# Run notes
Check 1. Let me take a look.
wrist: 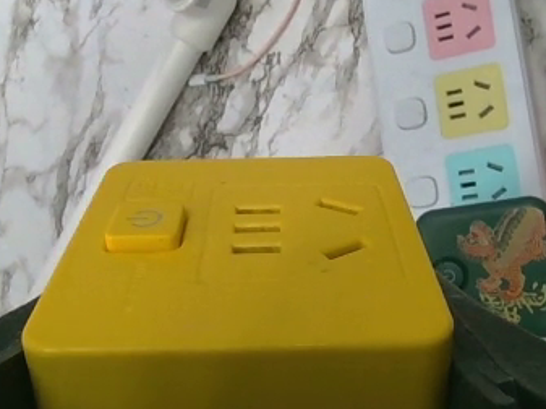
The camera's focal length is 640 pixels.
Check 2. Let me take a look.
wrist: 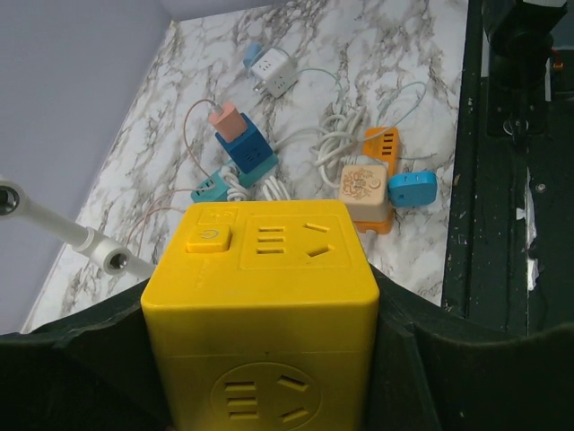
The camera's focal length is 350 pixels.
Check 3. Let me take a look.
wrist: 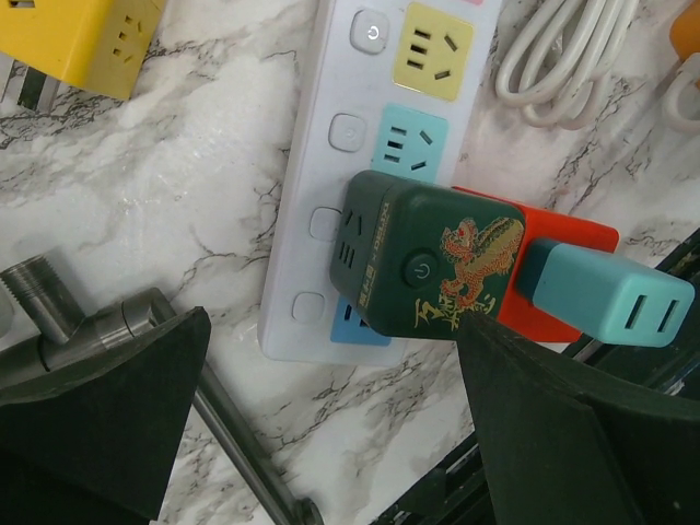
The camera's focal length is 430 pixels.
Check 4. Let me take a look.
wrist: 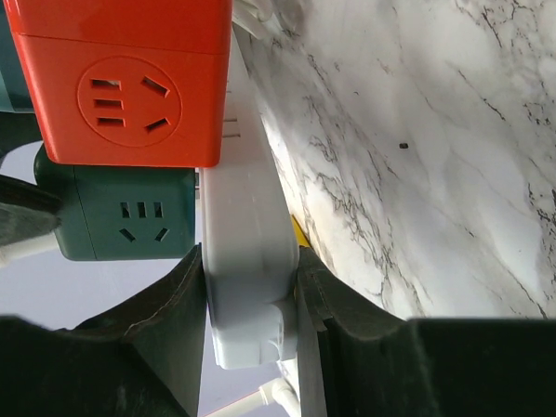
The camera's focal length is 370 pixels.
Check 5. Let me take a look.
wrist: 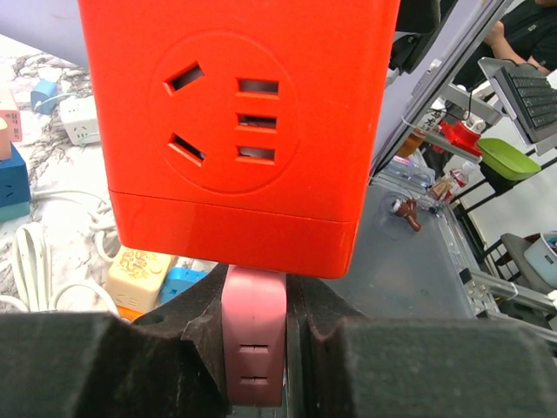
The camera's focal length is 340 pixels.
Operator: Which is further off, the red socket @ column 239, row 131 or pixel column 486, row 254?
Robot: Pixel column 486, row 254
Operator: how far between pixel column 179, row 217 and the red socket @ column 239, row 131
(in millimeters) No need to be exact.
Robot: 26 mm
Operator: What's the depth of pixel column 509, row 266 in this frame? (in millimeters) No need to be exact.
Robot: 2165 mm
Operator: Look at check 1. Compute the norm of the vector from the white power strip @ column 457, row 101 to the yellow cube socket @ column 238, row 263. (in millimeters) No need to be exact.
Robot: 252 mm
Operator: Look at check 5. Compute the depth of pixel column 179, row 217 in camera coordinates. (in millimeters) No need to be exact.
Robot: 79 mm
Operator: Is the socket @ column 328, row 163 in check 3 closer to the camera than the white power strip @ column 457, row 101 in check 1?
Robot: Yes
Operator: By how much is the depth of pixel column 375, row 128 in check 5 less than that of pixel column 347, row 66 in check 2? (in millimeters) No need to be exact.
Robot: 577 mm
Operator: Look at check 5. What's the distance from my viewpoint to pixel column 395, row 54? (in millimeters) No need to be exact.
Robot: 484 mm
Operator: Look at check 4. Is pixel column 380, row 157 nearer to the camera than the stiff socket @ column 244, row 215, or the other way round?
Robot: The stiff socket @ column 244, row 215
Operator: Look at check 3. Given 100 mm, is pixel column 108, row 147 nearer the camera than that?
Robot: No
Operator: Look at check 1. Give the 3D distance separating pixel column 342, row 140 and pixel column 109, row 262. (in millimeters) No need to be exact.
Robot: 307 mm
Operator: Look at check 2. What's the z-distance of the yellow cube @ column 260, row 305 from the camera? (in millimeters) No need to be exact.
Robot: 83 mm
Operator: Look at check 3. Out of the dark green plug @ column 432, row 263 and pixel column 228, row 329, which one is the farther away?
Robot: Pixel column 228, row 329
